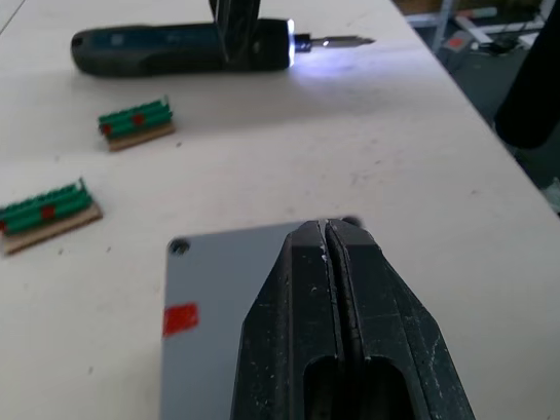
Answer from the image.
Of the spot at (x=277, y=31) and the spot at (x=510, y=193), which has the smaller depth?
A. the spot at (x=510, y=193)
B. the spot at (x=277, y=31)
=> A. the spot at (x=510, y=193)
Of the spot at (x=495, y=180) and the spot at (x=348, y=122), which has the smaller depth?
A. the spot at (x=495, y=180)
B. the spot at (x=348, y=122)
=> A. the spot at (x=495, y=180)
Of the spot at (x=527, y=200) and the spot at (x=438, y=141), which has the smaller depth?
A. the spot at (x=438, y=141)
B. the spot at (x=527, y=200)
=> B. the spot at (x=527, y=200)
The spot at (x=132, y=287) — depth?
A. 11 centimetres
B. 20 centimetres
=> B. 20 centimetres
The spot at (x=495, y=180) to the spot at (x=527, y=200), how far?
=> 2 centimetres.
